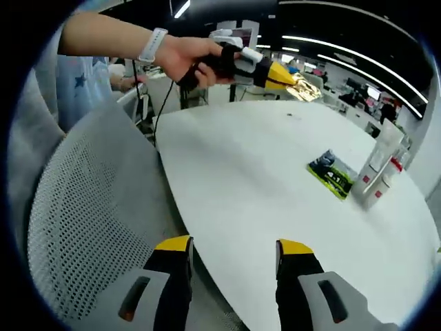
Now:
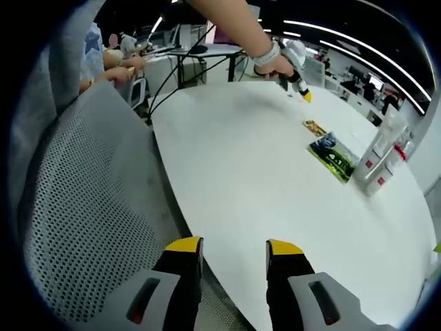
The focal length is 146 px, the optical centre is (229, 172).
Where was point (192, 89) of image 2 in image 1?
[195, 108]
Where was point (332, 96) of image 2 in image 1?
[331, 112]
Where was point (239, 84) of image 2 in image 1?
[240, 104]
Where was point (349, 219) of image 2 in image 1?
[347, 234]
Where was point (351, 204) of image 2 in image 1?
[349, 219]
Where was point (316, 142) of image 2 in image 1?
[315, 161]
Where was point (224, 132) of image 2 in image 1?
[227, 154]
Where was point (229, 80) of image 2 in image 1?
[231, 100]
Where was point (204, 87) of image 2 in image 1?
[206, 107]
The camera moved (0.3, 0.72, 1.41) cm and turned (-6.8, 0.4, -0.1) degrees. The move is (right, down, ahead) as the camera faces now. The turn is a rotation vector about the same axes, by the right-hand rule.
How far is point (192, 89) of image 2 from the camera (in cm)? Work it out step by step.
Same point in image 1: (195, 108)
Lens distortion: too large to triangulate
Estimated depth: about 44.1 cm
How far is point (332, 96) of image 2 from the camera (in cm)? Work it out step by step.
Same point in image 1: (331, 112)
Lens distortion: too large to triangulate
Estimated depth: about 69.4 cm
